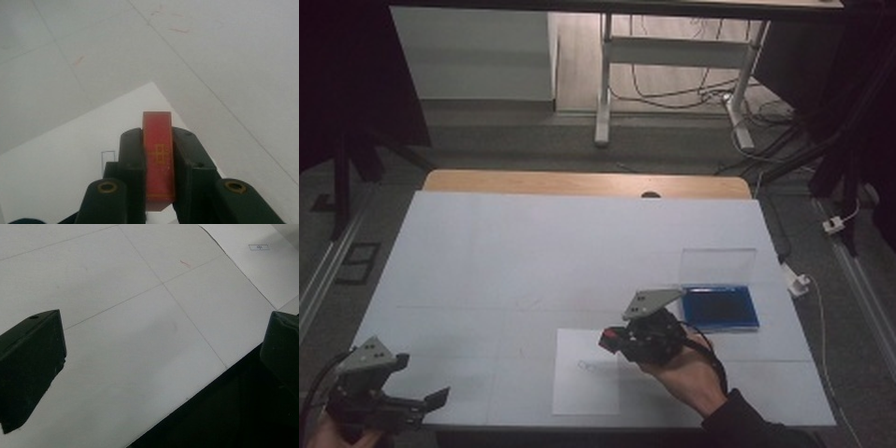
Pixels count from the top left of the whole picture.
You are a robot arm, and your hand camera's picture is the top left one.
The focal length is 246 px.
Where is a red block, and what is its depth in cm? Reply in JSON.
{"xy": [158, 156], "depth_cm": 9.2}
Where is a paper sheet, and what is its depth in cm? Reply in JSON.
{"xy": [59, 163], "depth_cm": 18.3}
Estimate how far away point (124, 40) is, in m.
0.240
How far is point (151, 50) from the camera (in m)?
0.231
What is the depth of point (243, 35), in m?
0.231
